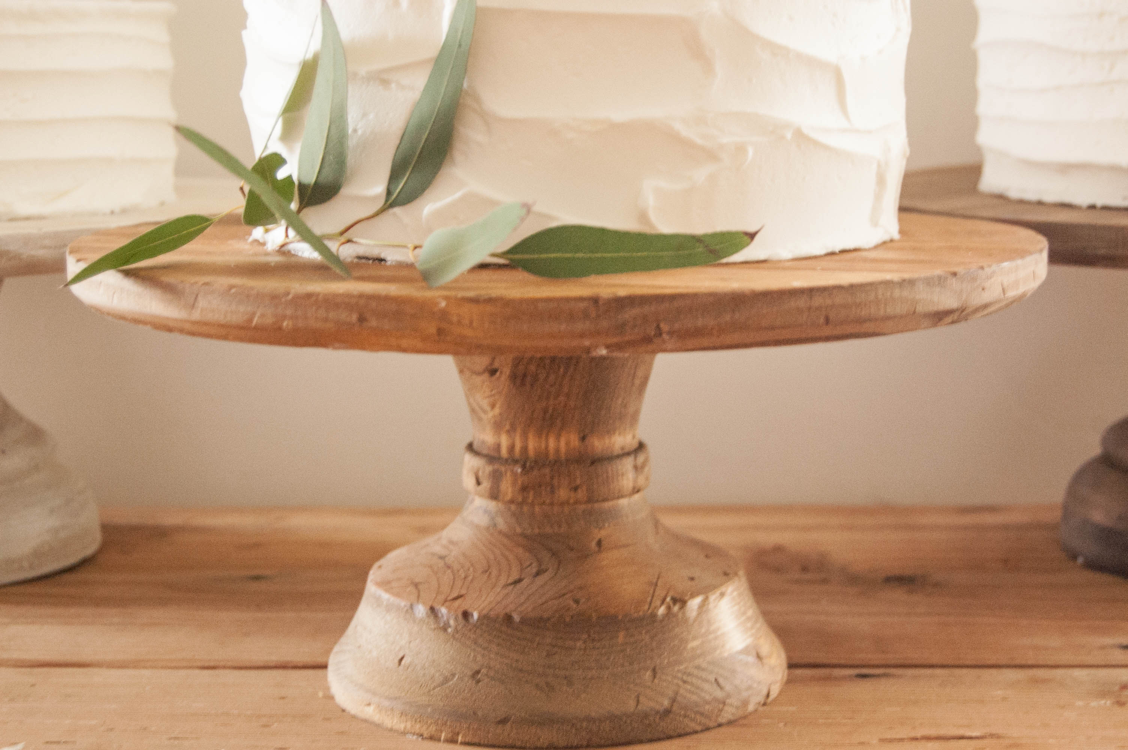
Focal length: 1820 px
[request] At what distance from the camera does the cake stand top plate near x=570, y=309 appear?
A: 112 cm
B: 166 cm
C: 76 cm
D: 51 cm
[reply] D
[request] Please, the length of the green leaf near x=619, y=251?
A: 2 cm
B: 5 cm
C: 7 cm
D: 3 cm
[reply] C
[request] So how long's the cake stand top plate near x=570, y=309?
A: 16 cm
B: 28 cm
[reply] B
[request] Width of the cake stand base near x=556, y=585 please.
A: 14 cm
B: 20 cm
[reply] A
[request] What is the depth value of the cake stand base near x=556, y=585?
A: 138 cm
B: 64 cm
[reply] B
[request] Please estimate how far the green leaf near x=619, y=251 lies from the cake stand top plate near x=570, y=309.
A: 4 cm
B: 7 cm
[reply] A
